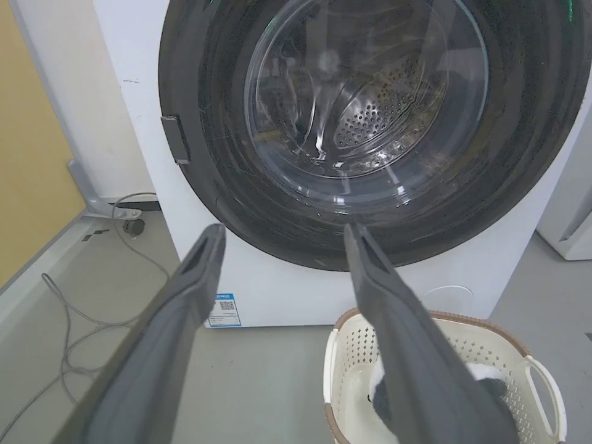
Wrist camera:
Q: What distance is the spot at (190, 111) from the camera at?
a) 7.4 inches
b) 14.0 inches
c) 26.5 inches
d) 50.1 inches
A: b)
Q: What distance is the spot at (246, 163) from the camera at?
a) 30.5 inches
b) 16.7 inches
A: b)
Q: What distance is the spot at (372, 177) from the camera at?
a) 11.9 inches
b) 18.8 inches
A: b)
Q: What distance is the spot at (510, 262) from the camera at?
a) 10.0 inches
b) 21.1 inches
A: b)
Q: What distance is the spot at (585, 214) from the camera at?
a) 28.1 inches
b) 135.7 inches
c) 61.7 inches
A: a)
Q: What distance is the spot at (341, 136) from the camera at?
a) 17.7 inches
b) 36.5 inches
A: a)
